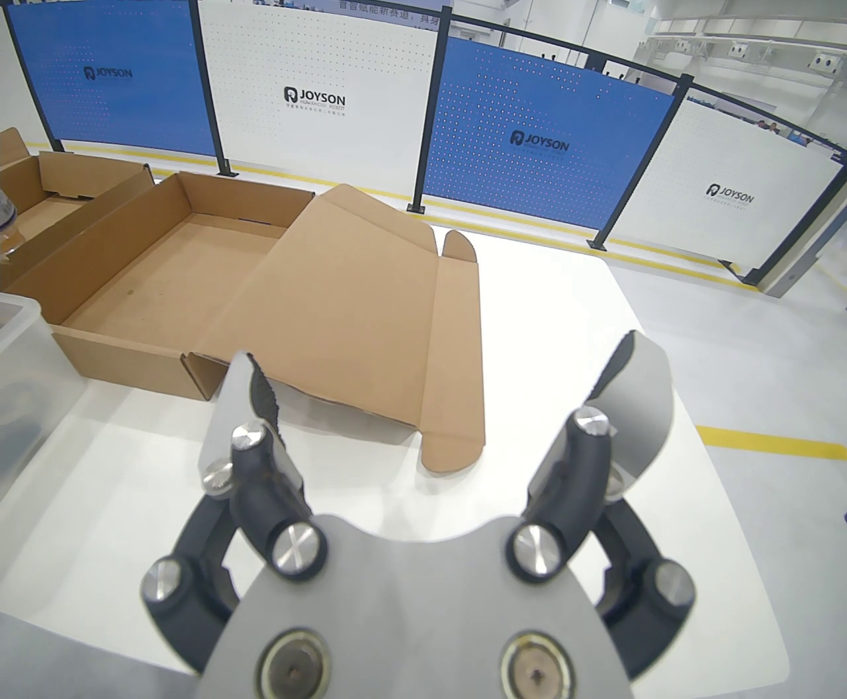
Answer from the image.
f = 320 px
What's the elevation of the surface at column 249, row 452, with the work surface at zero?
approximately 0.201m
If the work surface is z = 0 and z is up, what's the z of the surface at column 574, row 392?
approximately 0.000m
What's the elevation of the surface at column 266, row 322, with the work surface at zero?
approximately 0.059m
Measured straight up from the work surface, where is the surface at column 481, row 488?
approximately 0.000m
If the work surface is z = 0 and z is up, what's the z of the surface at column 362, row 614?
approximately 0.213m
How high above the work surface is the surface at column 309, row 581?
approximately 0.211m
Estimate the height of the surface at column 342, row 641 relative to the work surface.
approximately 0.213m
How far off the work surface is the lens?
approximately 0.283m
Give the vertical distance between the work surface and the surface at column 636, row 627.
approximately 0.212m
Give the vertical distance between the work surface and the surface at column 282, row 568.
approximately 0.213m
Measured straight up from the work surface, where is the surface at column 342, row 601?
approximately 0.213m
